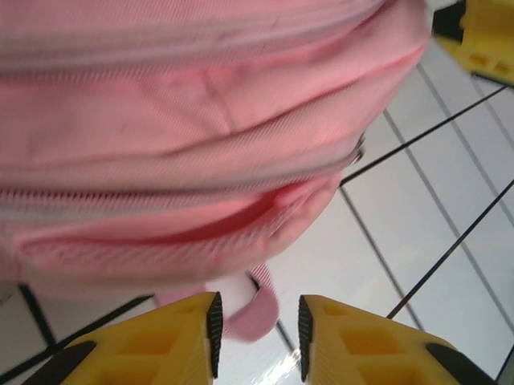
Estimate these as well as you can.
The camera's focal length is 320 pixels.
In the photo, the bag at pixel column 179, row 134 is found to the left of the gripper.
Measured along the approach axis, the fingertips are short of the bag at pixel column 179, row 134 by 1 in.
